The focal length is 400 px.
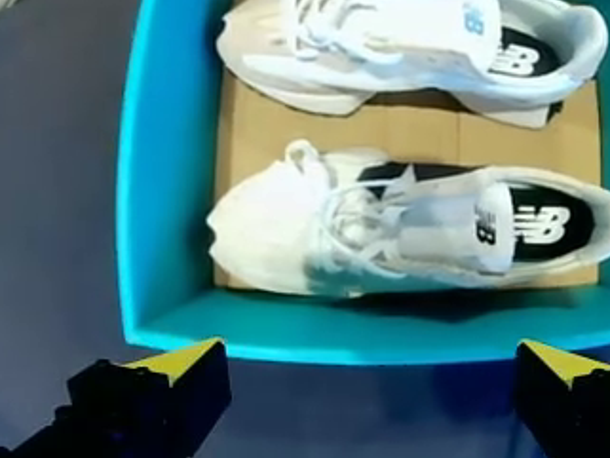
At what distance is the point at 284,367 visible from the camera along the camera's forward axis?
13.66 inches

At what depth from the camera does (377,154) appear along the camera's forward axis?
29.7cm

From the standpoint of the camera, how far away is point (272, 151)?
33.2 cm

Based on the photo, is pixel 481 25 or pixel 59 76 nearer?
pixel 481 25

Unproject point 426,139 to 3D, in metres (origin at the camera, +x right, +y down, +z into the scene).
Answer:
(0.100, -0.074, 0.316)

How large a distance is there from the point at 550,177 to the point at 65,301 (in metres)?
0.46

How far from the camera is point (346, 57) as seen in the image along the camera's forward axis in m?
0.24

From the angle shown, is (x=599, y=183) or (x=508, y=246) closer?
(x=508, y=246)

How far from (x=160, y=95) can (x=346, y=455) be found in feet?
1.14

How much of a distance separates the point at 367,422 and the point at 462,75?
0.30 m

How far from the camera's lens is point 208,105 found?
0.31 meters

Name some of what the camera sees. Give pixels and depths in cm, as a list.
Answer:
- shoebox (403, 329): 22.9 cm

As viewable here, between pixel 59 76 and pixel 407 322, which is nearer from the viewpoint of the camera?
pixel 407 322

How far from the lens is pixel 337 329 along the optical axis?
0.23 m

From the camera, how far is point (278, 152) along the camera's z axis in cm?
33.2

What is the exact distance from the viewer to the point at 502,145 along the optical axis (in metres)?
0.31

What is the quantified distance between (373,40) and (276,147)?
0.14 meters

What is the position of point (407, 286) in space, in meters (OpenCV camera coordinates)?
(0.065, 0.037, 0.249)
